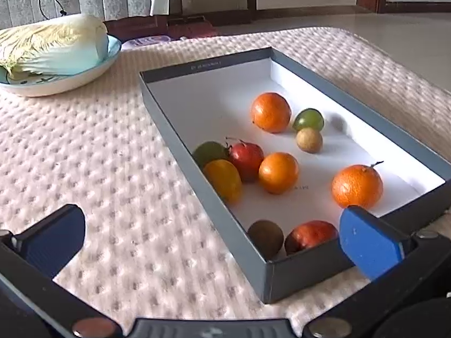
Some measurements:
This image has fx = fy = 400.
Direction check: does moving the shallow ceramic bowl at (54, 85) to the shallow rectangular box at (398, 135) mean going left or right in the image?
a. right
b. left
a

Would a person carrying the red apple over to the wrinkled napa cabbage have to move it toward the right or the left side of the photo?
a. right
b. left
b

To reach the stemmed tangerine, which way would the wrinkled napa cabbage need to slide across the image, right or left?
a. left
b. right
b

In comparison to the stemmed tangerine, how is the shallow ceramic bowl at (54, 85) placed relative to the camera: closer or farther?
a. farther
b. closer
a

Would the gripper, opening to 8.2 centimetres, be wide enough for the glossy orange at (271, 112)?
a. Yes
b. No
a

